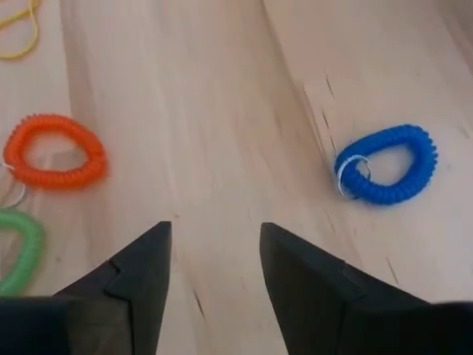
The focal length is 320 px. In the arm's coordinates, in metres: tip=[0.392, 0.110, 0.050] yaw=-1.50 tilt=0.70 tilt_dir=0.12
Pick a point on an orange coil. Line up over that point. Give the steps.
Orange coil: at (56, 164)
Where the gripper would land: (216, 254)
Gap right in the picture ≈ -0.090 m
Gap up in the picture ≈ 0.049 m
Picture right, in the arm's axes = (cos(yaw), sin(yaw)) = (cos(-1.50), sin(-1.50)) = (0.071, -0.997)
Picture up, in the arm's axes = (-sin(yaw), cos(yaw)) = (0.997, 0.071)
Move = gap right · picture right + gap up · picture up = -0.090 · (0.071, -0.997) + 0.049 · (0.997, 0.071) = (0.042, 0.093) m
Target = tip + move = (0.392, 0.110) + (0.042, 0.093) = (0.434, 0.203) m
Distance to move = √(0.042² + 0.093²) = 0.102 m
Lined up to begin with (within 0.02 m)? 0.102 ≥ 0.02, so no
